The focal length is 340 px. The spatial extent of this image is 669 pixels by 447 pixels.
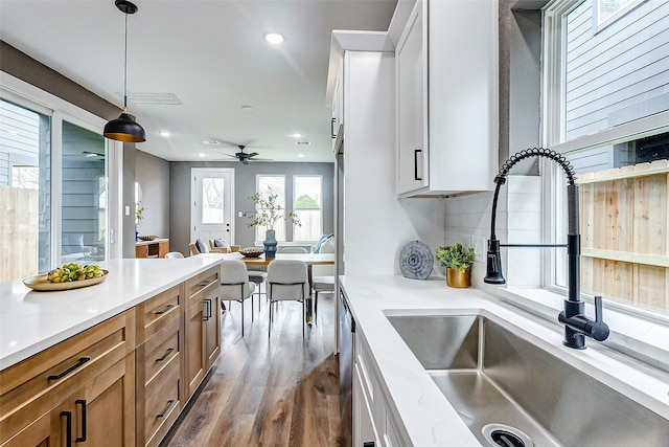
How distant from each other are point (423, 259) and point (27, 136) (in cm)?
356

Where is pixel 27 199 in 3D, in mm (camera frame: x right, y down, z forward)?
(-2709, -212, 2986)

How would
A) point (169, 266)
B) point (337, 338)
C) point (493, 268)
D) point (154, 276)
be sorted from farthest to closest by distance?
point (337, 338) → point (169, 266) → point (154, 276) → point (493, 268)

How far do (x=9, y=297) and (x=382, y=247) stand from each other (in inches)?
67.5

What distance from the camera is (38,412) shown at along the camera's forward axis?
96 cm

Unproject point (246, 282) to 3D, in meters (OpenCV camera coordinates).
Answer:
(-0.93, 0.61, 3.55)

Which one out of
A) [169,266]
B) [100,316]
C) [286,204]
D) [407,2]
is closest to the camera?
[100,316]

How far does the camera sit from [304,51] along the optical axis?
9.09ft

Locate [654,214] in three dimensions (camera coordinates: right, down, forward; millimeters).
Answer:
(880, -26, 929)

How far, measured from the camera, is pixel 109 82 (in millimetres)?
3432

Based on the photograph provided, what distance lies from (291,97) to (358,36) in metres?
2.07

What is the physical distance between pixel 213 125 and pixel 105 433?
171 inches

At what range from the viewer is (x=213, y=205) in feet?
26.5

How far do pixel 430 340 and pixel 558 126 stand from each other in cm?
97

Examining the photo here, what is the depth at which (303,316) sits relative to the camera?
11.4 feet

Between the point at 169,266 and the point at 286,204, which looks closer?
the point at 169,266

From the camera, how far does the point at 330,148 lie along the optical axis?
6.43 meters

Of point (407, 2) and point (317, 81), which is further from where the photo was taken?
point (317, 81)

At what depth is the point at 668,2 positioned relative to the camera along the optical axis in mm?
915

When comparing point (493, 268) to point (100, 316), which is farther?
point (100, 316)

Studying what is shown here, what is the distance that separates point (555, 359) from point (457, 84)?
105cm

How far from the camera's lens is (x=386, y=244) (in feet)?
6.34

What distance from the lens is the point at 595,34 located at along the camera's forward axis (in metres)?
1.17
